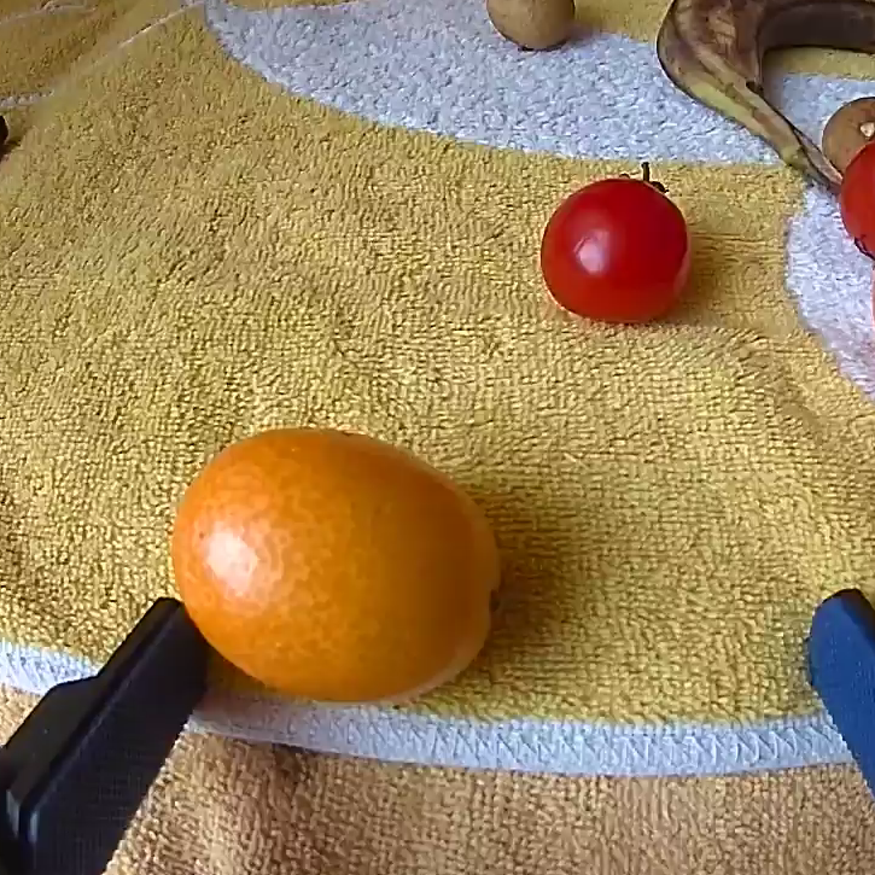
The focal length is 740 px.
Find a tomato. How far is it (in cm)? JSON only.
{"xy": [617, 234], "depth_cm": 13.2}
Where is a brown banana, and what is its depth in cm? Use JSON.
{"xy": [730, 16], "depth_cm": 18.6}
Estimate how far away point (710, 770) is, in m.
0.096
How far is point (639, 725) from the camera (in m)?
0.100
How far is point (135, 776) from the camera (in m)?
0.078
